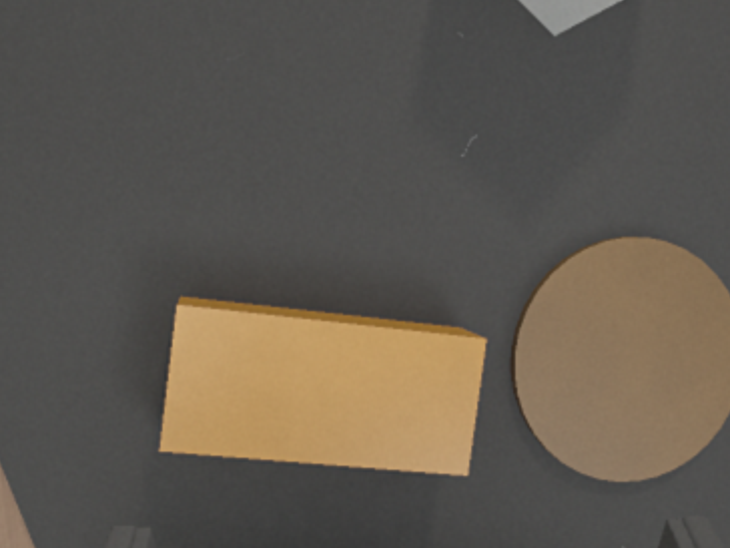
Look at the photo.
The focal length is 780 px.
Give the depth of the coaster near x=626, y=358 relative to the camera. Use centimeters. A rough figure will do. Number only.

28

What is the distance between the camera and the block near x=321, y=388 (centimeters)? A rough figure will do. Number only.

23

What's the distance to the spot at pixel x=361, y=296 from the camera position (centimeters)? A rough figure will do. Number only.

26

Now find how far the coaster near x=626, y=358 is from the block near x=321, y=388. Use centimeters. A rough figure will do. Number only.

11

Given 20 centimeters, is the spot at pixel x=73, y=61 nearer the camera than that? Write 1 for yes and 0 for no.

0

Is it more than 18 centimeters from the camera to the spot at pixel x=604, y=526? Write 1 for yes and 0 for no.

1

